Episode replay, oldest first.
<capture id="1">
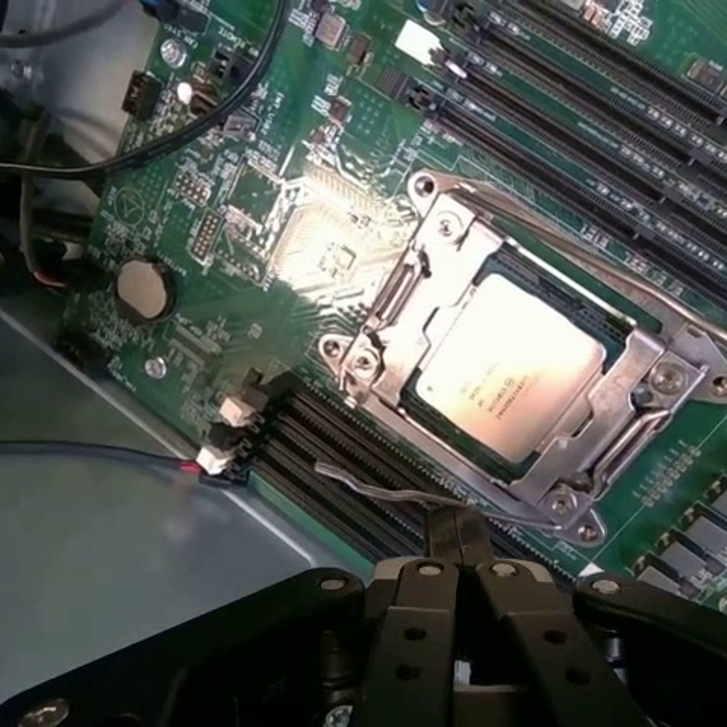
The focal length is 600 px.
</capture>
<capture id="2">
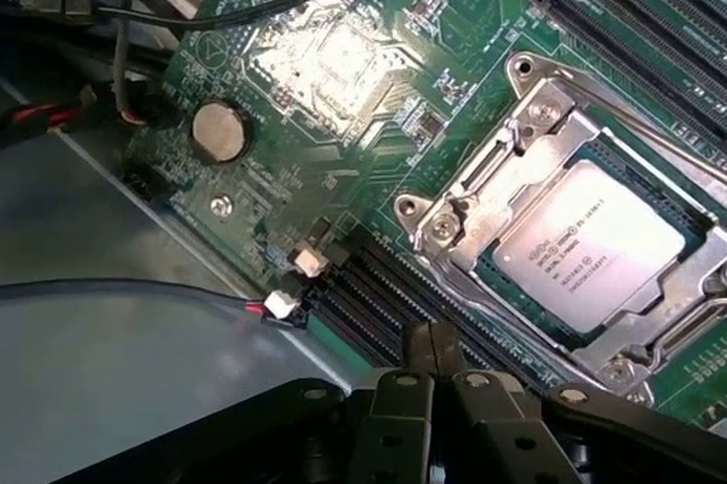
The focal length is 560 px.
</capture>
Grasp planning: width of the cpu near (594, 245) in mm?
About 43 millimeters

